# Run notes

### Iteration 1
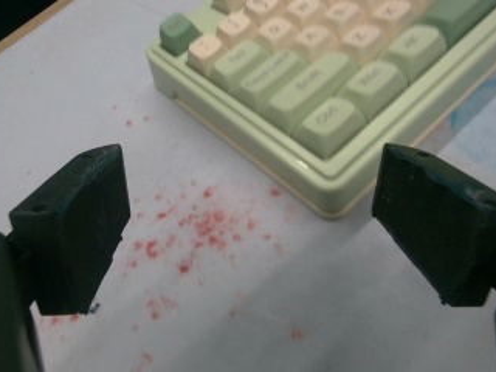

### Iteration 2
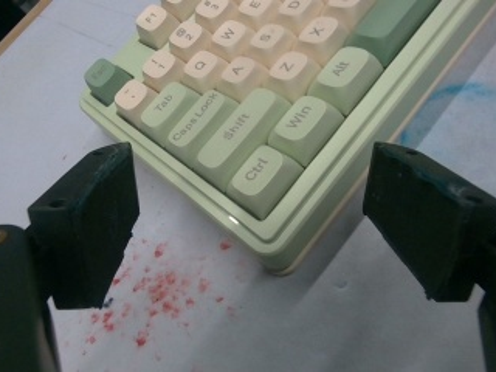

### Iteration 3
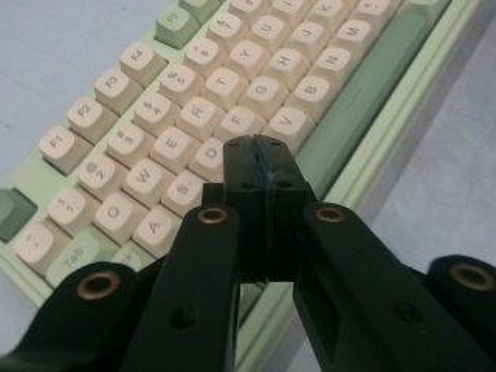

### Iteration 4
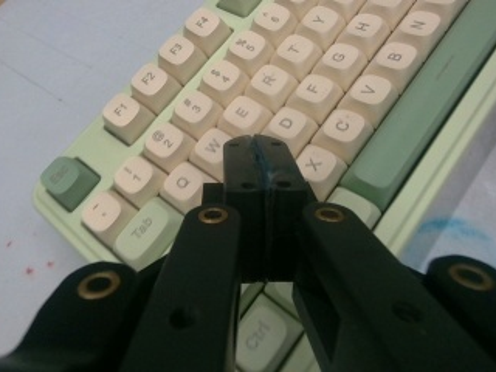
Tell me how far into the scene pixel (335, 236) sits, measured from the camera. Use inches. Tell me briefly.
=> It's 3.0 inches away.
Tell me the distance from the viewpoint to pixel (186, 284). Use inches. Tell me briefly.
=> The depth is 2.3 inches.
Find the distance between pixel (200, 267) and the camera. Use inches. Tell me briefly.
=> It's roughly 2.5 inches from the lens.
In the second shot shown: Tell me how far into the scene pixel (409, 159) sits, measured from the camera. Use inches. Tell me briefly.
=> Roughly 3.8 inches from the viewpoint.
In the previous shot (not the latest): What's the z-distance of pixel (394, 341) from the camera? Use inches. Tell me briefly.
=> Roughly 1.9 inches.
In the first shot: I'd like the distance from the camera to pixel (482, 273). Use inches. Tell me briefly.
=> Roughly 3.0 inches.
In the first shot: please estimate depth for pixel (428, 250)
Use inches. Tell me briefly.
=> Maybe 3.5 inches.
